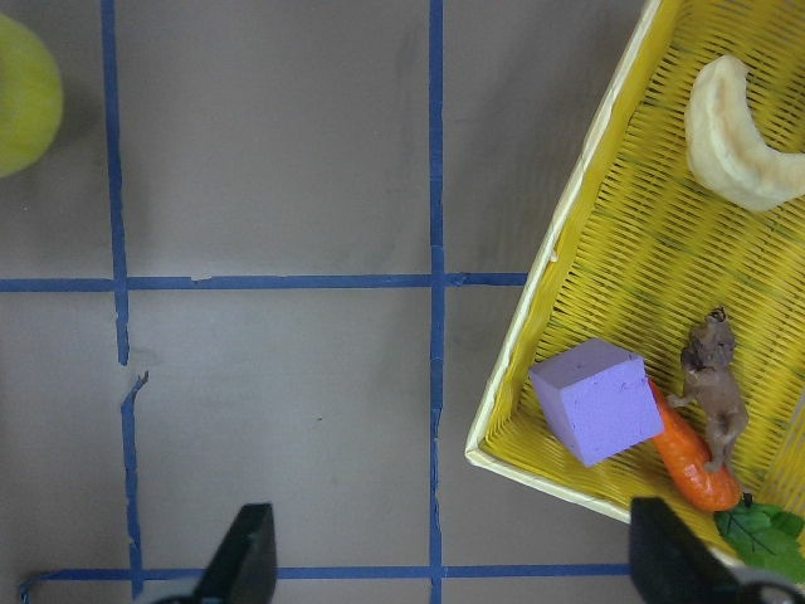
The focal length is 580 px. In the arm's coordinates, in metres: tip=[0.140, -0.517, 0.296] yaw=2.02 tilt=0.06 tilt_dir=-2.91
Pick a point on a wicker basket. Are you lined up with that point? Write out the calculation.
Wicker basket: pixel (644, 251)
Going straight down, the gripper lands at: (419, 361)
Error right in the image ≈ 0.172 m
Error up in the image ≈ 0.083 m
Image right, in the arm's axes = (cos(yaw), sin(yaw)) = (cos(2.02), sin(2.02)) = (-0.434, 0.901)
Image up, in the arm's axes = (-sin(yaw), cos(yaw)) = (-0.901, -0.434)
Move = error right × image right + error up × image up = 0.172 × (-0.434, 0.901) + 0.083 × (-0.901, -0.434) = (-0.149, 0.119) m
Goal = tip + move = (0.140, -0.517) + (-0.149, 0.119) = (-0.009, -0.398) m
Distance to move = √((-0.149)² + 0.119²) = 0.191 m
Lined up (within 0.02 m)? 0.191 ≥ 0.02, so no
